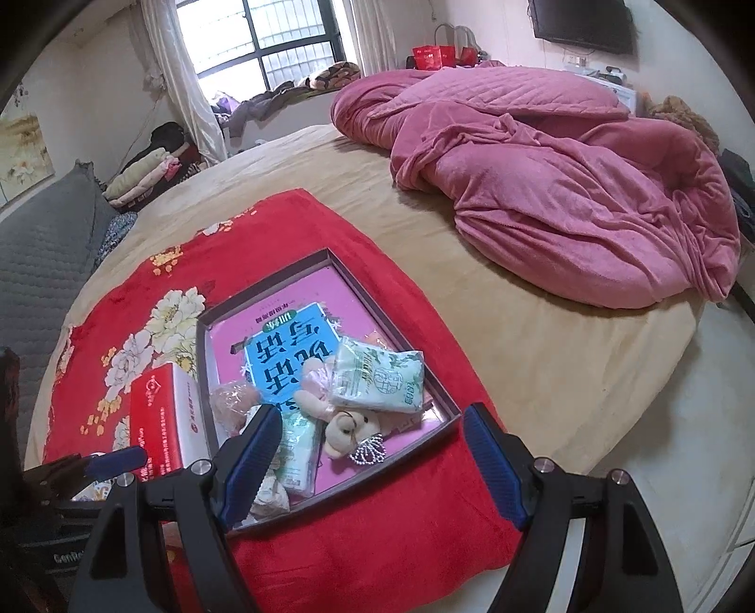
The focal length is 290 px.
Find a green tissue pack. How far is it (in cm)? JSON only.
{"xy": [378, 380], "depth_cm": 22.9}
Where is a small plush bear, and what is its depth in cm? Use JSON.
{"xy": [347, 431], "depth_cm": 22.8}
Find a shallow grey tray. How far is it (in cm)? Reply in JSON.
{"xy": [378, 309], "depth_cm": 32.1}
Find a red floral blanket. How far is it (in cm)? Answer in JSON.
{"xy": [293, 226], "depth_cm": 54.4}
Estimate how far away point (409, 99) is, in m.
0.626
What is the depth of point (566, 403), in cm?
24.2
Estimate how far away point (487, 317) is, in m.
0.326
